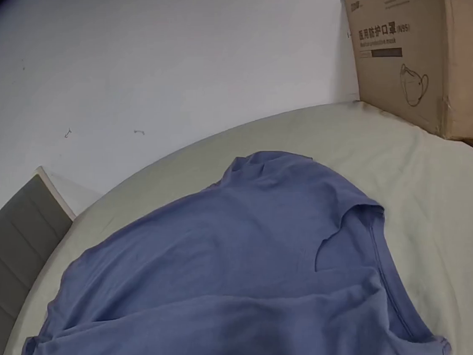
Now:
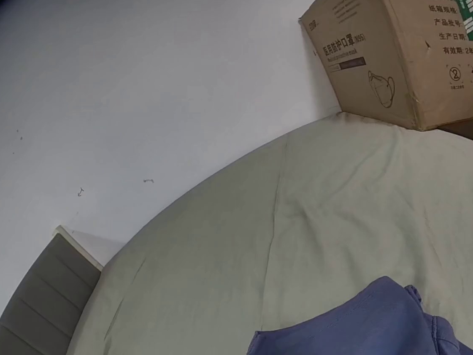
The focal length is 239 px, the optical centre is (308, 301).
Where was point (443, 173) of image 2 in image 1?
[467, 191]
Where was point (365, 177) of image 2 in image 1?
[377, 173]
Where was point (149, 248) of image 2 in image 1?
[122, 205]
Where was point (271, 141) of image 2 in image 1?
[277, 114]
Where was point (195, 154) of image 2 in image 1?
[195, 113]
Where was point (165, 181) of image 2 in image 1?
[156, 136]
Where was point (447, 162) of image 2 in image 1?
[472, 180]
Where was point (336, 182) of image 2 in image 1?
[342, 171]
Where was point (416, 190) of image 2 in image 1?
[435, 201]
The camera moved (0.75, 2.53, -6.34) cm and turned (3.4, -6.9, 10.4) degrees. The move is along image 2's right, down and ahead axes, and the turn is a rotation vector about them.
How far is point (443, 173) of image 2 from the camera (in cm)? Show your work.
In image 1: (467, 191)
Lens distortion: too large to triangulate
Depth by eye ≈ 32.2 cm
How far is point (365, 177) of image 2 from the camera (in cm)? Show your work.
In image 1: (377, 173)
Lens distortion: too large to triangulate
Depth by eye ≈ 39.0 cm
